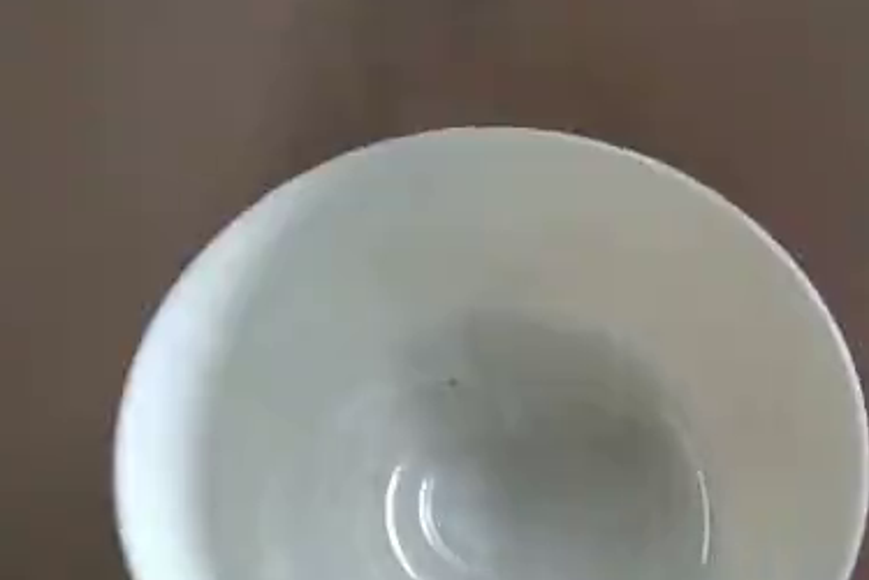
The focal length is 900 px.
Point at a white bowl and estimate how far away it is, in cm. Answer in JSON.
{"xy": [494, 435], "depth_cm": 18.9}
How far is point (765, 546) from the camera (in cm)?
15.8
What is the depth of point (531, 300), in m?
0.190
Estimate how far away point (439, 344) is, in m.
0.189
